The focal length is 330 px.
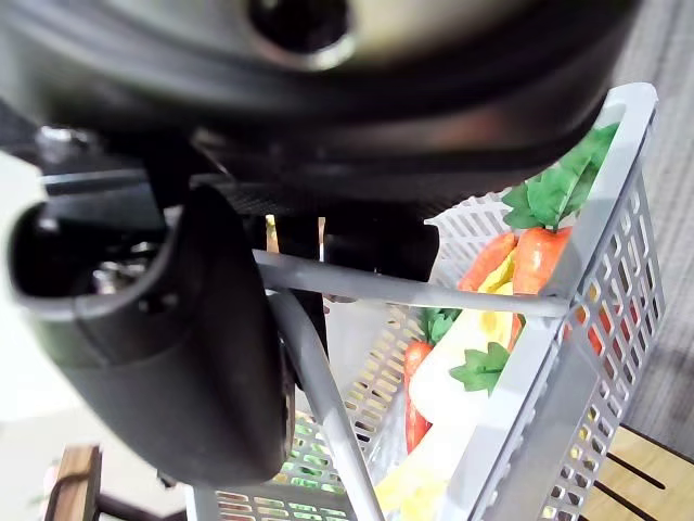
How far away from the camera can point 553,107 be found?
5.0 centimetres

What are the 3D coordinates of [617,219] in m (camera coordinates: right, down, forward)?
(0.132, -0.023, 0.162)

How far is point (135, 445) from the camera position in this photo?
0.225ft

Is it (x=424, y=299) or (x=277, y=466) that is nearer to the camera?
(x=277, y=466)

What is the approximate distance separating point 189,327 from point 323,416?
6.1cm

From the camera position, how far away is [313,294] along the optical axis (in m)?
0.097

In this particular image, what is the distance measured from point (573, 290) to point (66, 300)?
0.181m

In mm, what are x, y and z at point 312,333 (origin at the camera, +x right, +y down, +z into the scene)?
(-11, 19, 93)

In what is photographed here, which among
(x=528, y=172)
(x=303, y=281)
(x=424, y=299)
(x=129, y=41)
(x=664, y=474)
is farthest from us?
(x=664, y=474)

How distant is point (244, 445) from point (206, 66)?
0.252ft

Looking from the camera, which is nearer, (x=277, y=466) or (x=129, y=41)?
(x=129, y=41)

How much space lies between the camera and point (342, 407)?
0.332ft

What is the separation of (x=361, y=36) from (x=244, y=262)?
1.74 inches

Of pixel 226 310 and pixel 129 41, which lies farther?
pixel 226 310

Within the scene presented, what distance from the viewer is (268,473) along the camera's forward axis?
0.089m

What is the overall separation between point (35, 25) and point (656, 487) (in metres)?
0.744

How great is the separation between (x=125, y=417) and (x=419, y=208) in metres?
0.071

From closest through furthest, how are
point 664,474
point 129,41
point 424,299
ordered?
1. point 129,41
2. point 424,299
3. point 664,474

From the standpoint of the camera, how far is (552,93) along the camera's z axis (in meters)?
0.048

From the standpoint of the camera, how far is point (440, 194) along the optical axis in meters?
0.064

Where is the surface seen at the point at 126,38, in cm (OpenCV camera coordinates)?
(-2.5, -2.5, 3.6)

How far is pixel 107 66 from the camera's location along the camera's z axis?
38 mm

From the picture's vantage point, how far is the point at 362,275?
0.101 meters
